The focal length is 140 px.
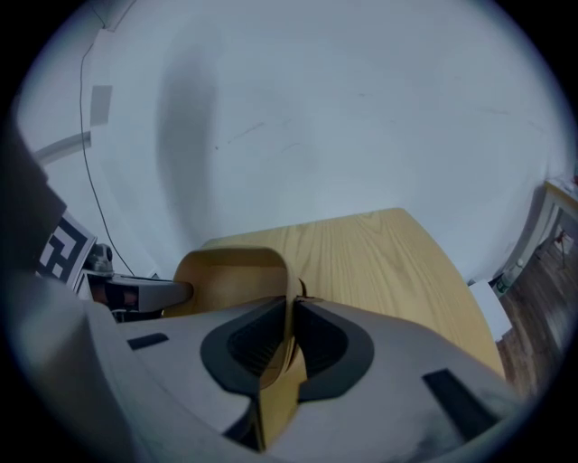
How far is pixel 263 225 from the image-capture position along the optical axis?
36.7 cm

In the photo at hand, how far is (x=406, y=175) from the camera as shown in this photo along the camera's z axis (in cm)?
22.6

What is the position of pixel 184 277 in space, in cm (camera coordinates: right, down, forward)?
(-14.1, 6.4, 15.1)

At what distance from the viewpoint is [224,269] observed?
16.0cm

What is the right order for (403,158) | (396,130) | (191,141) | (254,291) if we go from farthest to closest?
(191,141) → (403,158) → (396,130) → (254,291)

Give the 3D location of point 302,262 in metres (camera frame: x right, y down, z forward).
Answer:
(0.021, 0.057, 0.233)

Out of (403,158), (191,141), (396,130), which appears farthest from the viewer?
(191,141)

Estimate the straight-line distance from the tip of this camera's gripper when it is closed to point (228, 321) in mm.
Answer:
50

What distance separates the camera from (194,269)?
0.518 ft

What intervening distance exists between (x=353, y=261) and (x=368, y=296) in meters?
0.06

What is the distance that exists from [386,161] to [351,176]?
3.09 inches

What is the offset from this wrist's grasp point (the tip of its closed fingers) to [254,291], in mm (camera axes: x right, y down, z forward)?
(-33, 17, 38)

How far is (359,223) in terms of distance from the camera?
0.27 metres

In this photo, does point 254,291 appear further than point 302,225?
No

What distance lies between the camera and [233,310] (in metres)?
0.08

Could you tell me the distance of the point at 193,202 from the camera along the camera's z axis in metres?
0.37

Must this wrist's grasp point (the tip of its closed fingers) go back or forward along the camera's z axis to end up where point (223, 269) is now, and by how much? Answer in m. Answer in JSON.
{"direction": "forward", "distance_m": 0.054}

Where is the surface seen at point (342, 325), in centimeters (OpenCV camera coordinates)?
(2.8, 5.1, 6.1)

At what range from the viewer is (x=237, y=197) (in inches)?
13.12

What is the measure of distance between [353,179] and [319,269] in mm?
194

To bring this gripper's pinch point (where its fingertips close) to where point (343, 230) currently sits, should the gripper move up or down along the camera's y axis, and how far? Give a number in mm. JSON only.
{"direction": "up", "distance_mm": 52}

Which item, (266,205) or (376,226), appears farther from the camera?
(266,205)

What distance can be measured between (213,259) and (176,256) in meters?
0.62

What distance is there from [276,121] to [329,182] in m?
0.16

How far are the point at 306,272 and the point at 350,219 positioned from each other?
0.17 m

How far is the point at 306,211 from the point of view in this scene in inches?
12.58

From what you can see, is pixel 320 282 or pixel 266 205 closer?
pixel 320 282
